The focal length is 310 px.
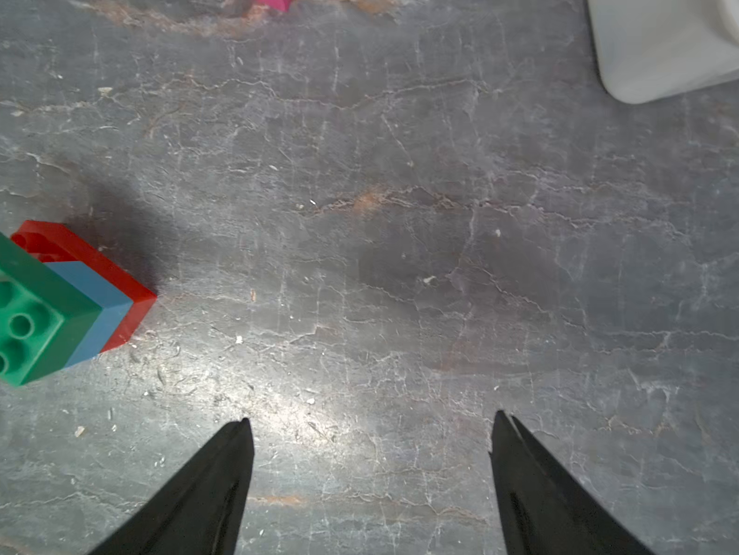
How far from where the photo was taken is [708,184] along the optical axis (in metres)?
0.117

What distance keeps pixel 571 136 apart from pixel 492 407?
4.72 inches

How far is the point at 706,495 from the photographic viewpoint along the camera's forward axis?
19.6 cm

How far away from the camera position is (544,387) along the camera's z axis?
157mm

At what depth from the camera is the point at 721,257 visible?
0.424 feet

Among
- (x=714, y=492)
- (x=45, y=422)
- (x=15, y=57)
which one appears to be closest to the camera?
(x=15, y=57)

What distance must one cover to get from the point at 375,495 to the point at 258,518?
0.253 feet

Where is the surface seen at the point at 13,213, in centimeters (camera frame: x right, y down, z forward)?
(-14.8, -2.5, 12.7)

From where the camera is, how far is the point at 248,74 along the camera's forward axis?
105 millimetres

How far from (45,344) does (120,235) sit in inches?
1.71

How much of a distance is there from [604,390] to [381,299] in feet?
0.403

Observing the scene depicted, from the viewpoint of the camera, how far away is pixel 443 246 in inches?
5.01

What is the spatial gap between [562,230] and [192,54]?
149 millimetres

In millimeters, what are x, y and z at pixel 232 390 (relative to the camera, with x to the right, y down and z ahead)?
(-67, 51, 153)

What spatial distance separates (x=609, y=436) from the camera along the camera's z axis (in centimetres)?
17.3

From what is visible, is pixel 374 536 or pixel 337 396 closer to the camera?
pixel 337 396

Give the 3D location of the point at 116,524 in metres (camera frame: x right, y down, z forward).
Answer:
(-0.159, 0.145, 0.200)

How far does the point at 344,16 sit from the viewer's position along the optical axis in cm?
10.3

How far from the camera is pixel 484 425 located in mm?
167

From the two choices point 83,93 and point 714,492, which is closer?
point 83,93

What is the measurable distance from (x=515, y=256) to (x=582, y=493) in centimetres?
8.1

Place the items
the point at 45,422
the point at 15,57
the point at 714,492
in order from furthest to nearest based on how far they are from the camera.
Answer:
the point at 714,492 > the point at 45,422 > the point at 15,57

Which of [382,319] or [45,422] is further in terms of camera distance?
[45,422]
